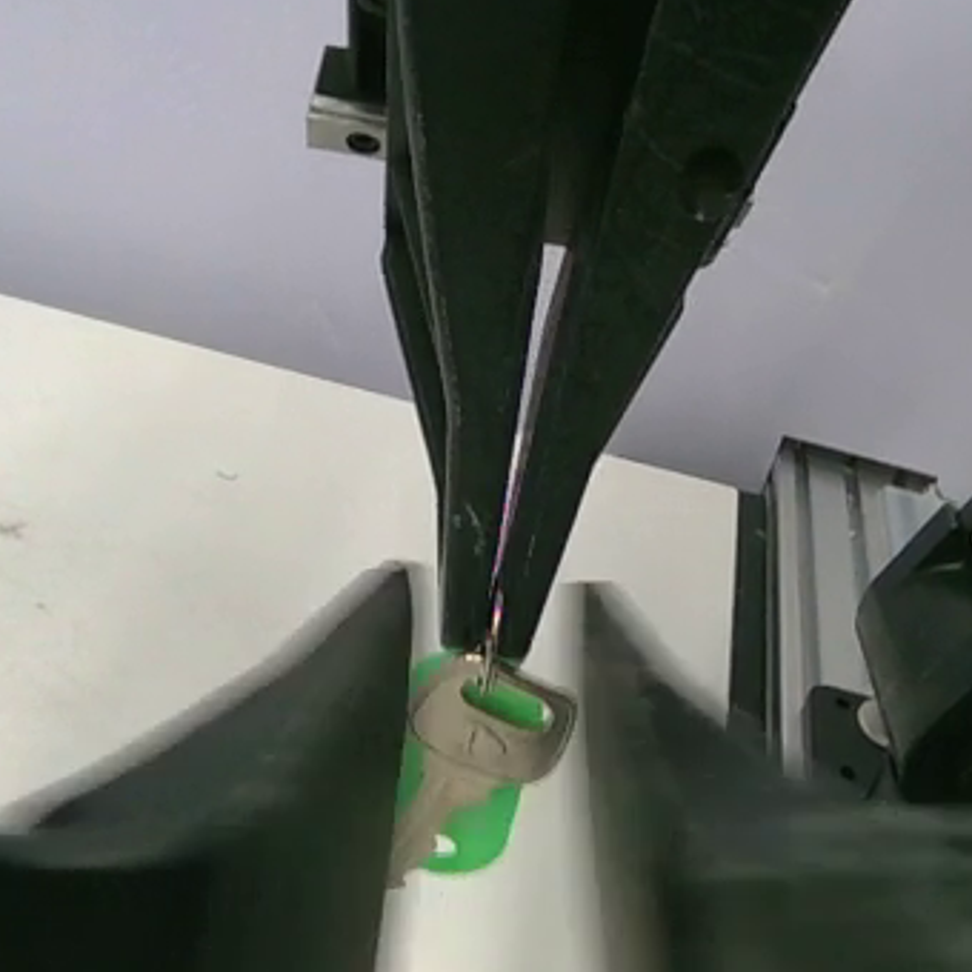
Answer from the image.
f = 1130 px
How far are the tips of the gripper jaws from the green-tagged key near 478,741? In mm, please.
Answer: The straight-line distance between the gripper tips and the green-tagged key near 478,741 is 32 mm.
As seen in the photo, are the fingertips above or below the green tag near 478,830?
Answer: In the photo, the fingertips are above the green tag near 478,830.
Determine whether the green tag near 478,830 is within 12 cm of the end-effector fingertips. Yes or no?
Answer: yes
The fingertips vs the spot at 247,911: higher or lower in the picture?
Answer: The fingertips are higher in the picture.
